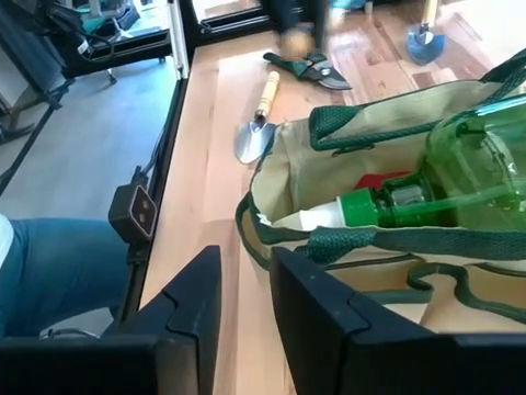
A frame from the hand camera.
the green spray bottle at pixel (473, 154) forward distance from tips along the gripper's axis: 6.2 centimeters
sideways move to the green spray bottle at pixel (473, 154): right: 10.7 centimeters
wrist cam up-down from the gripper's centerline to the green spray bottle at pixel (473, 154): up: 1.8 centimeters
